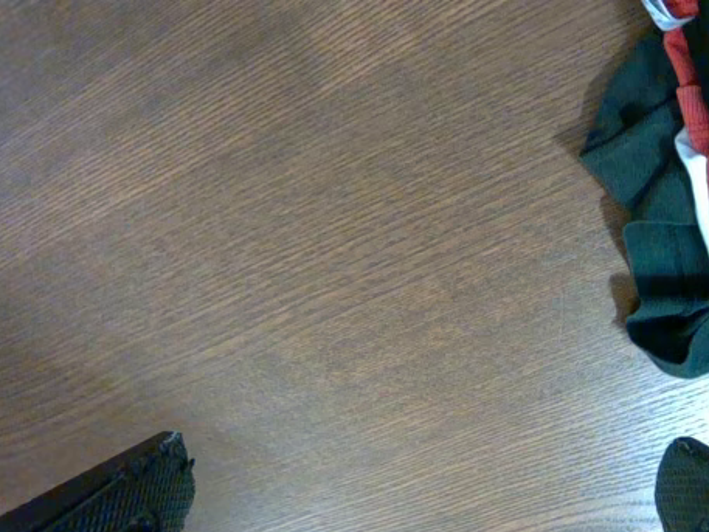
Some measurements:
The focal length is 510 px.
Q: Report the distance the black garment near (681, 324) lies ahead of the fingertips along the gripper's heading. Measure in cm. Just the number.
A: 13.9
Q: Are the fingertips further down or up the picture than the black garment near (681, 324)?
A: down
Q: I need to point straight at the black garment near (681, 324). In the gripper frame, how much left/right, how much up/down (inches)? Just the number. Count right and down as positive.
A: [+4.8, +1.9]
